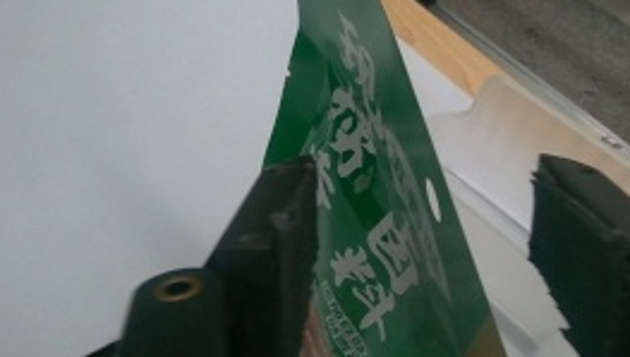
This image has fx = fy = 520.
Q1. which one closer to camera, point x=264, y=94 or point x=509, y=17?
A1. point x=264, y=94

Q2. please estimate depth for point x=604, y=32
Measure in cm. No need to be exact.
A2. around 135 cm

Q3. distance camera point x=535, y=142
Measure in cm. No need to be exact.
A3. around 28 cm

Q4. Let me know the depth of point x=20, y=300. Measure in cm. No need to be exact.
A4. around 31 cm

Q5. Camera-to-point x=51, y=207 range (cm)? No need to be exact.
A5. around 34 cm

Q6. Could you tell me how far apart point x=604, y=32 and point x=20, y=300 really are (cm)? No need to be exact.
A6. around 150 cm

Q7. If I drew a straight line from point x=509, y=17 to point x=264, y=94, how long would it be (cm)? No need to be exact.
A7. around 121 cm

